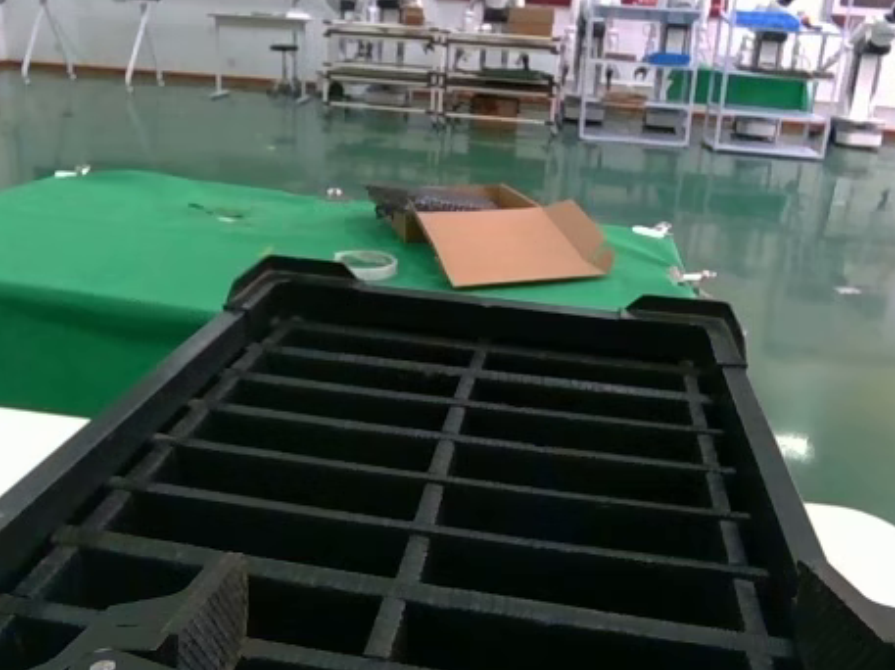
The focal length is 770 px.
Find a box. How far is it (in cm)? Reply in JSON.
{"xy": [519, 243], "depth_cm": 117.7}
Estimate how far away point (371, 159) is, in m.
5.20
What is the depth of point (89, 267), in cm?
103.7
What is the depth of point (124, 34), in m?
7.17
